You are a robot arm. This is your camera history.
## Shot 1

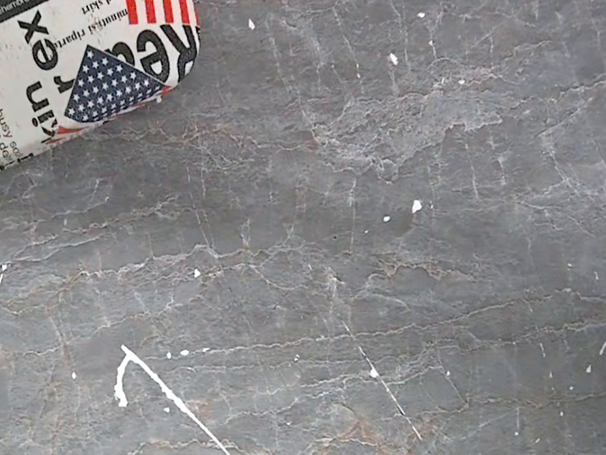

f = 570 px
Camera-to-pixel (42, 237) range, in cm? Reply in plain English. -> Estimated at 23.5 centimetres.
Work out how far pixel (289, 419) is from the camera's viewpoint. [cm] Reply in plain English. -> The camera is 25.9 centimetres from pixel (289, 419).
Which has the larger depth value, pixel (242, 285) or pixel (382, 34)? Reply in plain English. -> Pixel (382, 34) is further away.
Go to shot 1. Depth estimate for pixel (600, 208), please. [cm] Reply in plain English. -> It's roughly 33.5 centimetres from the lens.
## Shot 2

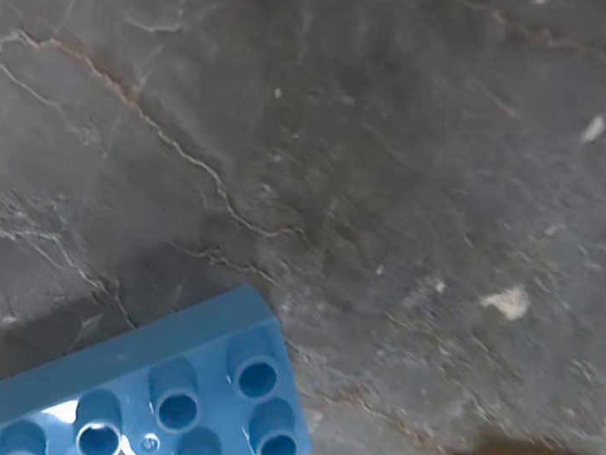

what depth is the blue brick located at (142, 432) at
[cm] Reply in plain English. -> That's 10.5 centimetres.
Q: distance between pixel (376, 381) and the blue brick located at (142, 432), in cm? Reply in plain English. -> About 6.2 centimetres apart.
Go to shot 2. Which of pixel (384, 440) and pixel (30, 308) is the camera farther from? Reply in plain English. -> Pixel (384, 440) is deeper.
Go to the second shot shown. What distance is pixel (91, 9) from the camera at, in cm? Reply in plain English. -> The depth is 10.3 centimetres.
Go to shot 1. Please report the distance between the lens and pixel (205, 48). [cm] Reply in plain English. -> I'd estimate 27.9 centimetres.
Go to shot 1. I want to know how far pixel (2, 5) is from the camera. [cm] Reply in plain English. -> It's about 21.1 centimetres away.
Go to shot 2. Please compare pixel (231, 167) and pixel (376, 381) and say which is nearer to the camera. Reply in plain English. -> Pixel (231, 167) sits closer.
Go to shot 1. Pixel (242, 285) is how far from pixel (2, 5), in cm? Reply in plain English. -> roughly 14.9 centimetres
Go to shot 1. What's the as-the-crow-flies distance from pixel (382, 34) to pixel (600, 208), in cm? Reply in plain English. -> Estimated: 13.5 centimetres.
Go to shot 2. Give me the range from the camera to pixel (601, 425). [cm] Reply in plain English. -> Its depth is about 17.3 centimetres.
